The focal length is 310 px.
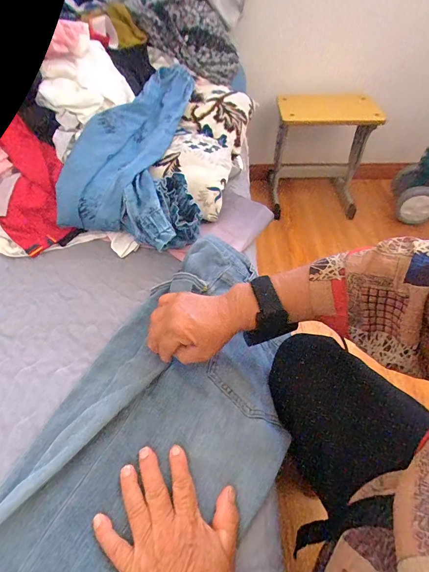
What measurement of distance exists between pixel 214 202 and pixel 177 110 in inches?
11.19

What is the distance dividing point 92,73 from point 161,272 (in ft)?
1.444

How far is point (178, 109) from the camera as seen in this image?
2.426 ft

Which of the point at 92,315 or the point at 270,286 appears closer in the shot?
the point at 270,286

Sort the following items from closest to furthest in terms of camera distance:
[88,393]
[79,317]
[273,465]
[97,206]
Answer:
[273,465]
[88,393]
[79,317]
[97,206]

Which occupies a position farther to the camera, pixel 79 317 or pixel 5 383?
pixel 79 317

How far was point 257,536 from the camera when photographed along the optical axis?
331 mm

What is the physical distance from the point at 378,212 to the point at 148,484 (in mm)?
1352

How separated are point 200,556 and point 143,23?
105.7cm

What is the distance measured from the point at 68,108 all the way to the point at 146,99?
18.1cm

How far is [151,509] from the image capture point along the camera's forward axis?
0.311 metres

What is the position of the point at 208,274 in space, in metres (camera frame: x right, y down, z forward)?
(-0.009, -0.018, 0.494)

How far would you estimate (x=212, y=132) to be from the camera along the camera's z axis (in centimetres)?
76.3

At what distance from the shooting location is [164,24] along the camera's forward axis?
2.619 feet

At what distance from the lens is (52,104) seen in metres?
0.602

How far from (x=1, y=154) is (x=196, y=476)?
25.82 inches

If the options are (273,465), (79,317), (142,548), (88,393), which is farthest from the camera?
(79,317)

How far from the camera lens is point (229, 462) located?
0.353 meters

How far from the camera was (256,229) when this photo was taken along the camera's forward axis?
65.4cm

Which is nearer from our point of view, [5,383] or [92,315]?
[5,383]

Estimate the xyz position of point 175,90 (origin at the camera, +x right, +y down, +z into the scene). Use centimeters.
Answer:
(-9.4, -47.0, 75.6)

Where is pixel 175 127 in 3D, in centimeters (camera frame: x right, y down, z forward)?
(-8.9, -36.0, 71.4)

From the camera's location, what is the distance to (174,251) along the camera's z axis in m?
0.584
